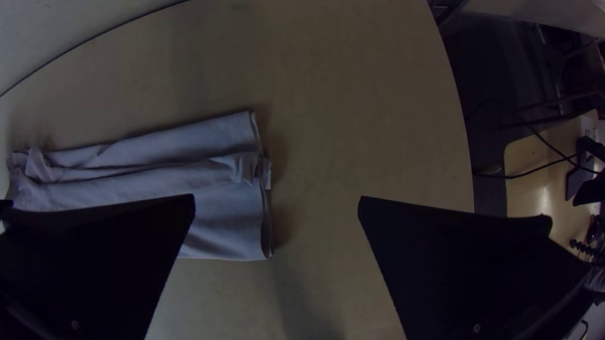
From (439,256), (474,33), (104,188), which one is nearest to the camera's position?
(439,256)

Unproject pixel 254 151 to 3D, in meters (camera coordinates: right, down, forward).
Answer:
(-0.060, -0.023, 0.326)

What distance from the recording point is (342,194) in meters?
0.347

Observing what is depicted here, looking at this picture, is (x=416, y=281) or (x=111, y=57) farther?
(x=111, y=57)

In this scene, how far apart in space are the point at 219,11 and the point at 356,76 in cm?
23.0

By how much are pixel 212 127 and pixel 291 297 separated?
268 millimetres

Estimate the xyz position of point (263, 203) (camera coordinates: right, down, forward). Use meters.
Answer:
(-0.050, 0.044, 0.340)

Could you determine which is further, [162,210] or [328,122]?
[328,122]

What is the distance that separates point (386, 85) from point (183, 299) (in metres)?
0.448

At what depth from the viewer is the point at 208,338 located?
35.4 centimetres

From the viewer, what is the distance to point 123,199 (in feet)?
1.031

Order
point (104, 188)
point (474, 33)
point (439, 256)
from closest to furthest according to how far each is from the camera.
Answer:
1. point (439, 256)
2. point (104, 188)
3. point (474, 33)

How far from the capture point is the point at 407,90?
0.341 m

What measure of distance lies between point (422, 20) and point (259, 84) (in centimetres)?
28.4

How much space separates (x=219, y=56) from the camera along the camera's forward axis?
13.04 inches

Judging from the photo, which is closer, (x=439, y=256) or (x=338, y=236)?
(x=439, y=256)

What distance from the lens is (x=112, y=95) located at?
0.329 m

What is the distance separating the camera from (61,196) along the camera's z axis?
0.315 meters

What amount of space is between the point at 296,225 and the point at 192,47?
29.8cm

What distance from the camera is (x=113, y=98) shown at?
0.329 meters

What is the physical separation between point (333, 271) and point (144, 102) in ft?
1.228

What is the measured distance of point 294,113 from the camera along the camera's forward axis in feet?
1.113

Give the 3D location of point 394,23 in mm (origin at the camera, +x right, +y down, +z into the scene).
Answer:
(148, -217, 335)
